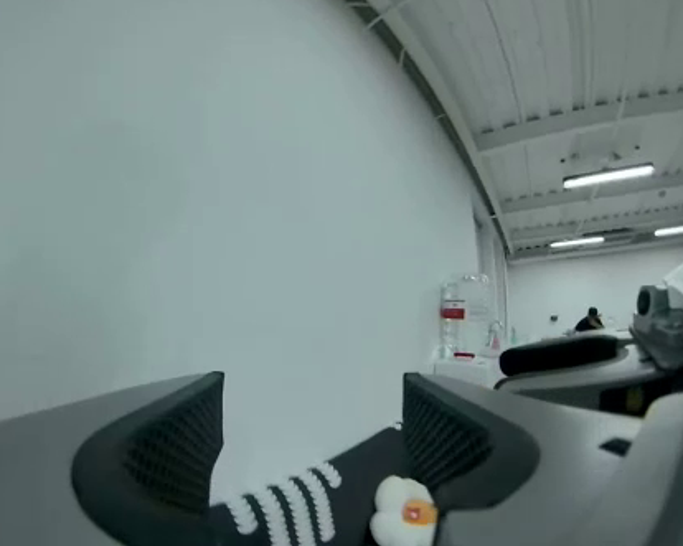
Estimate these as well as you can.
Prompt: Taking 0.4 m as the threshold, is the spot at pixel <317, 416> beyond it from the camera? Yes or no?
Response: yes

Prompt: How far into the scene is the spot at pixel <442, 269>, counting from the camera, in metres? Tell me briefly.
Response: It's roughly 1.539 m from the lens.

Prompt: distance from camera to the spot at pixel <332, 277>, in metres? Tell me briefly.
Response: The camera is 0.715 m from the spot at pixel <332, 277>.

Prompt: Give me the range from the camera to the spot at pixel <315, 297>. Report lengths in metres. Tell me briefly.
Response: Approximately 0.656 m.

